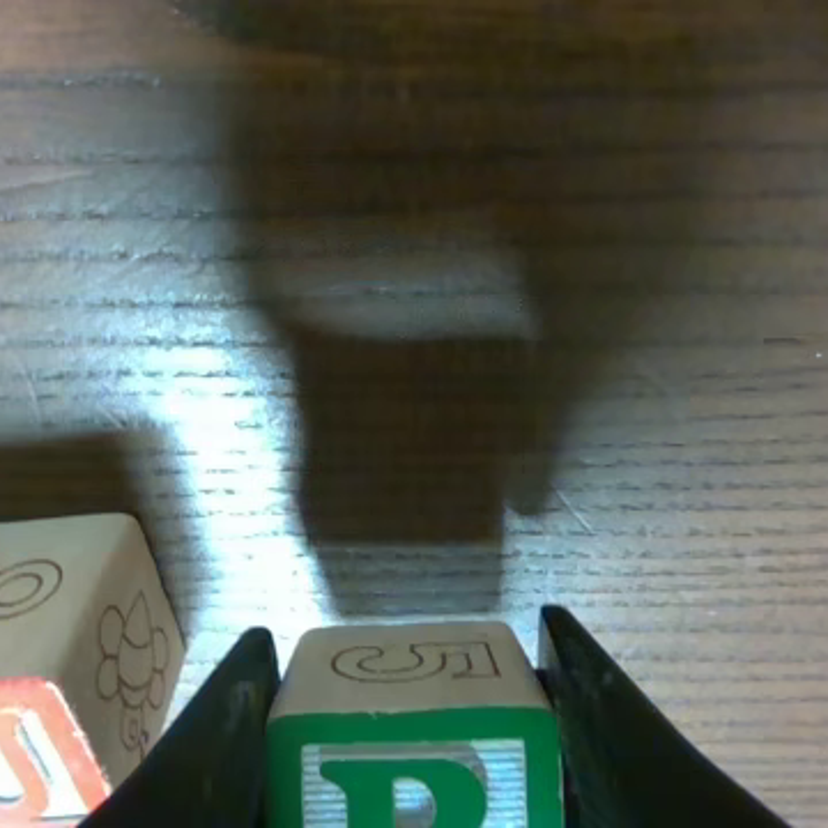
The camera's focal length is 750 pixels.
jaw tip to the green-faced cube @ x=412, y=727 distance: 2.1 cm
